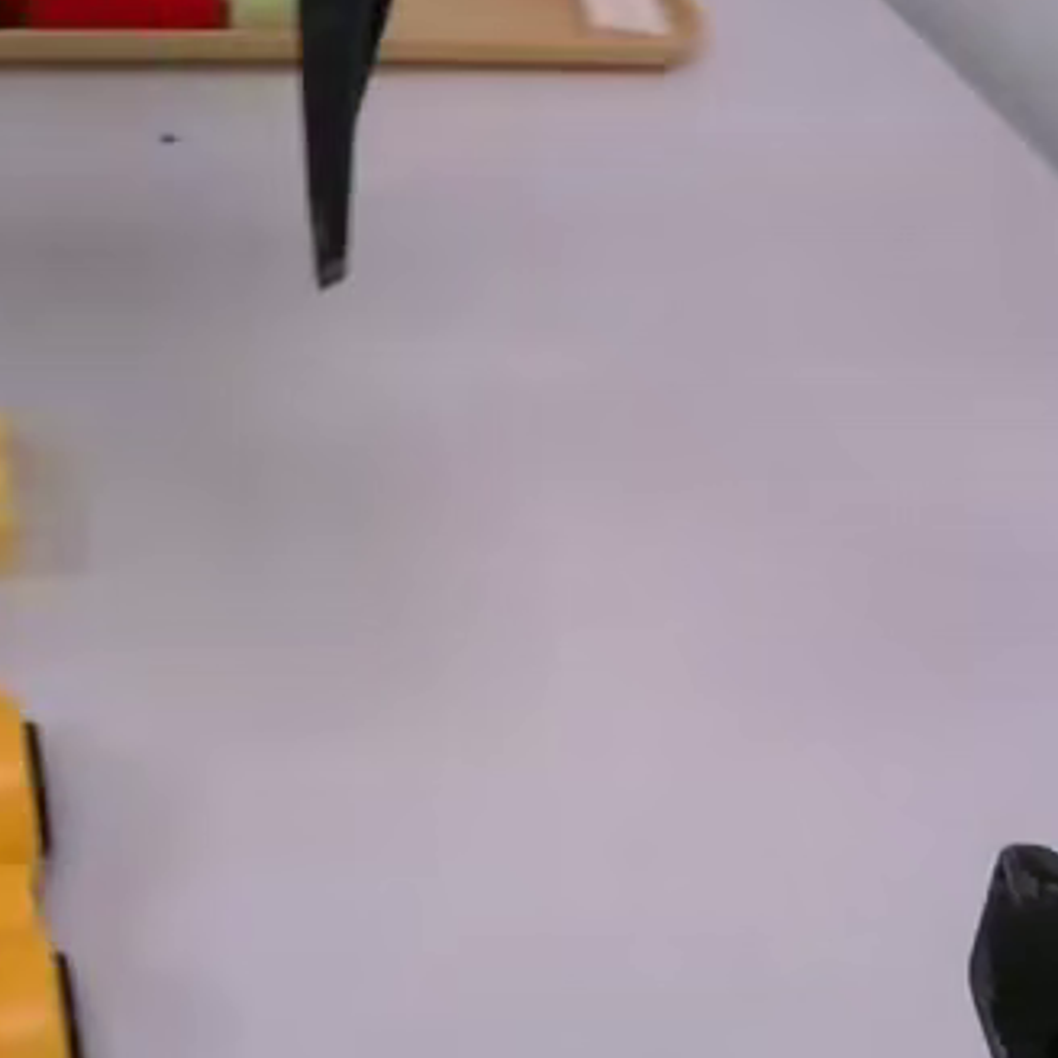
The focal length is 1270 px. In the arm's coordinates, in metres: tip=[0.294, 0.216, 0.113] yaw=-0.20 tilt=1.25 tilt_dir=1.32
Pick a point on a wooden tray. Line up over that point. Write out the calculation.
Wooden tray: at (49, 46)
Spot straight below the gripper: below the image
Error right in the image ≈ -0.091 m
Error up in the image ≈ 0.374 m
Image right, in the arm's axes = (cos(yaw), sin(yaw)) = (cos(-0.20), sin(-0.20)) = (0.980, -0.199)
Image up, in the arm's axes = (-sin(yaw), cos(yaw)) = (0.199, 0.980)
Move = error right × image right + error up × image up = -0.091 × (0.980, -0.199) + 0.374 × (0.199, 0.980) = (-0.015, 0.385) m
Target = tip + move = (0.294, 0.216) + (-0.015, 0.385) = (0.279, 0.601) m
Length of the move = √((-0.015)² + 0.385²) = 0.385 m
Lined up before the move (within 0.02 m)? 0.385 ≥ 0.02, so no
